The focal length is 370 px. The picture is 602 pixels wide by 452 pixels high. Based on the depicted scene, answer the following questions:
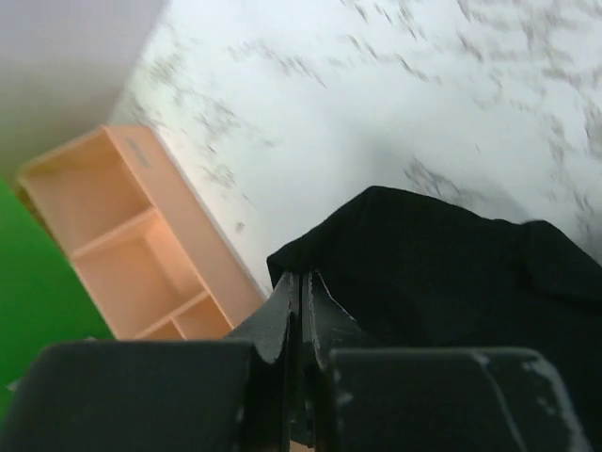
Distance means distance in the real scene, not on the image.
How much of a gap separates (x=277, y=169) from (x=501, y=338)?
184 millimetres

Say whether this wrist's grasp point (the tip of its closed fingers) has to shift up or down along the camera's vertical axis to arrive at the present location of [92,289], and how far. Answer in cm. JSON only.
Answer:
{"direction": "down", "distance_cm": 2.9}

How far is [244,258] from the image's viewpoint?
314mm

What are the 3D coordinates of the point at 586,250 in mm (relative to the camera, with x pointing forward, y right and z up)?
(191, 147, -12)

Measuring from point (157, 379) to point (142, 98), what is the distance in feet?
1.149

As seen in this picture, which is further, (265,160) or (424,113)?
(265,160)

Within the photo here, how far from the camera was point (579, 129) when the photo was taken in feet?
0.592

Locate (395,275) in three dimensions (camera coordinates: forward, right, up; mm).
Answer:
(234, 57, -30)

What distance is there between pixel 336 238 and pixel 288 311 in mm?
148

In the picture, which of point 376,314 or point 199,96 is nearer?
point 376,314

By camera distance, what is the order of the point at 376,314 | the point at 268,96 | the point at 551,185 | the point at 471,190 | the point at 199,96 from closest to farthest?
the point at 551,185
the point at 471,190
the point at 376,314
the point at 268,96
the point at 199,96

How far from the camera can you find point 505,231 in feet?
0.675

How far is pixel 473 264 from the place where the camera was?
215mm

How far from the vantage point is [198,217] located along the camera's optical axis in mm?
314

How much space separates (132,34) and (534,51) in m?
0.283

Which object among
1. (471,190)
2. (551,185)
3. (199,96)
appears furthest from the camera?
(199,96)

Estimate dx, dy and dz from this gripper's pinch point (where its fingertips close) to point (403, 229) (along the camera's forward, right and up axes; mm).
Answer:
(82, 62, 17)

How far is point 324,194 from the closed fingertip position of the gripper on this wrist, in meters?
0.121

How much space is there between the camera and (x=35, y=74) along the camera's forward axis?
0.876ft

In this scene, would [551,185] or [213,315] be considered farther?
[213,315]

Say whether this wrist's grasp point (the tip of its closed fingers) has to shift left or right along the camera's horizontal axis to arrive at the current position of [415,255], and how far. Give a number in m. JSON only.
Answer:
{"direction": "right", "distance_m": 0.069}

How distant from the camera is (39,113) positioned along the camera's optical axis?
29.8 cm

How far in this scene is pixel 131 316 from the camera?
0.945 ft

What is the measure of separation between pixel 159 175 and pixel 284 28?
0.515ft

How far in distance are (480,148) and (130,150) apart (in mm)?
266

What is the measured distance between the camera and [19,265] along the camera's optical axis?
279 millimetres

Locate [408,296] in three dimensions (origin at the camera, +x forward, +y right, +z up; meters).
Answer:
(0.231, 0.064, -0.043)
